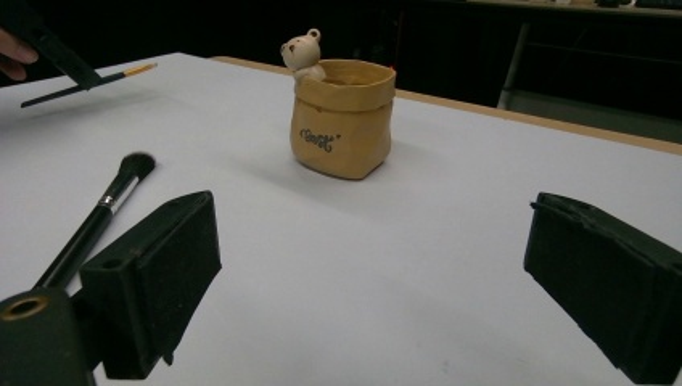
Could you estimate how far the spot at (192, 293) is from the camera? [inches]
3.3 in
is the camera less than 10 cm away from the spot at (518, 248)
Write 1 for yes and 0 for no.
0
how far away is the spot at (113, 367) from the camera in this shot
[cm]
6.6 cm
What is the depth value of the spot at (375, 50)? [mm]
1920 mm
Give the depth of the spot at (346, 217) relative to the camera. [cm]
24.3 cm
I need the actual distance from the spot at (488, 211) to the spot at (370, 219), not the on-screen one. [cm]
8.6 cm
